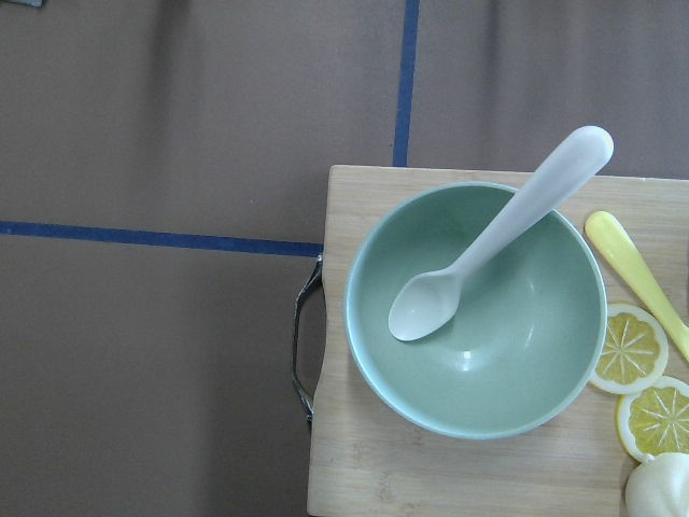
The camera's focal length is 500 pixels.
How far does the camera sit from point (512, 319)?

0.305 m.

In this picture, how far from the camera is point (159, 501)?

0.357 m.

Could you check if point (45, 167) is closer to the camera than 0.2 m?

No.

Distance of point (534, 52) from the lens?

0.356 m.

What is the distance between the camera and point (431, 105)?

0.360 m.

